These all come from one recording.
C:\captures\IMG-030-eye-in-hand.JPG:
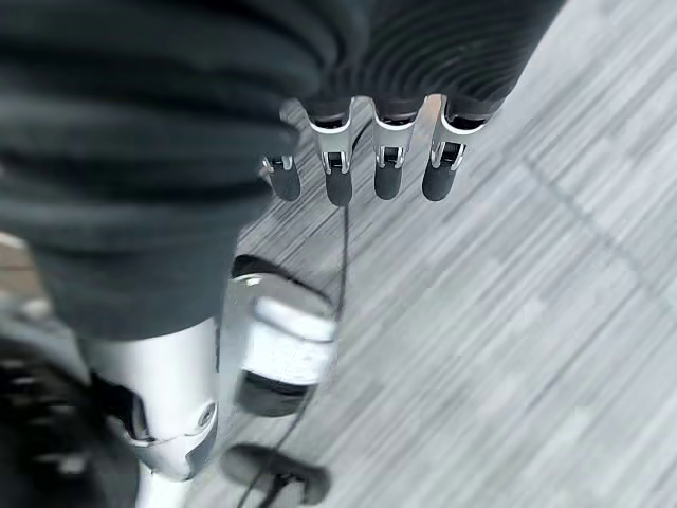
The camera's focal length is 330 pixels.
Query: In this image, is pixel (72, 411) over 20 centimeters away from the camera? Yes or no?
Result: no
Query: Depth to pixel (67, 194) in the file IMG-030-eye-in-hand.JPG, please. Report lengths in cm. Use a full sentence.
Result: In camera coordinates, pixel (67, 194) in the file IMG-030-eye-in-hand.JPG has a depth of 4.5 centimeters.
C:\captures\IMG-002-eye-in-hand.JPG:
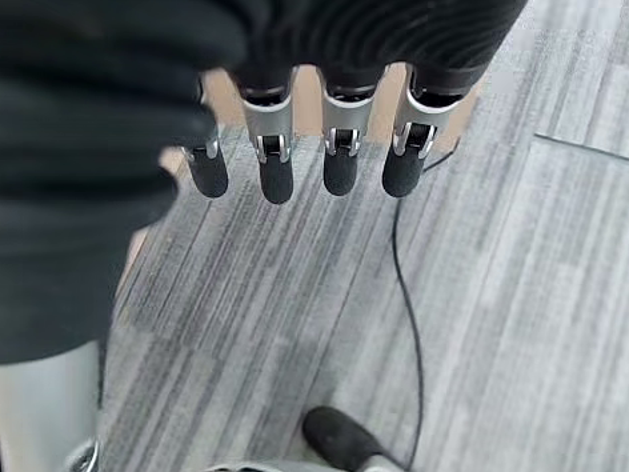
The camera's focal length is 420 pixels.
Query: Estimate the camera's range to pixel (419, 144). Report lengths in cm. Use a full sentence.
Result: The z-distance from the camera to pixel (419, 144) is 15.1 centimeters.
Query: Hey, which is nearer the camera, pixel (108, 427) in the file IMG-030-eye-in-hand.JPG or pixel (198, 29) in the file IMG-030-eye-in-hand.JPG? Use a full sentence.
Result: Looking at pixel (108, 427) in the file IMG-030-eye-in-hand.JPG and pixel (198, 29) in the file IMG-030-eye-in-hand.JPG, the camera sits closer to pixel (198, 29) in the file IMG-030-eye-in-hand.JPG.
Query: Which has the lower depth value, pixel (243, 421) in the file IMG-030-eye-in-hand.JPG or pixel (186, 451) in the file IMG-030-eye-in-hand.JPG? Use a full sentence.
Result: Of pixel (186, 451) in the file IMG-030-eye-in-hand.JPG and pixel (243, 421) in the file IMG-030-eye-in-hand.JPG, the one nearer the lens is pixel (186, 451) in the file IMG-030-eye-in-hand.JPG.
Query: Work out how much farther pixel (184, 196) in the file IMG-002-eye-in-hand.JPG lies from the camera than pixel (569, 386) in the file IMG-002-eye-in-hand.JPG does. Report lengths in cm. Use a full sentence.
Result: Pixel (184, 196) in the file IMG-002-eye-in-hand.JPG is more remote from the camera than pixel (569, 386) in the file IMG-002-eye-in-hand.JPG by 9.8 centimeters.
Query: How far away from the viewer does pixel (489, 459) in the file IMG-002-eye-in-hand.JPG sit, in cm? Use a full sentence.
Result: The distance from the camera to pixel (489, 459) in the file IMG-002-eye-in-hand.JPG is 54.9 centimeters.
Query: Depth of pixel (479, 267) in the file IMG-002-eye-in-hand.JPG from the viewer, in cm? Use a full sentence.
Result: The distance between the lens and pixel (479, 267) in the file IMG-002-eye-in-hand.JPG is 63.2 centimeters.
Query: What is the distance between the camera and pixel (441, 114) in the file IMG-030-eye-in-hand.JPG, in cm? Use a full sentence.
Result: Along the camera's viewing axis, pixel (441, 114) in the file IMG-030-eye-in-hand.JPG is 12.8 centimeters out.
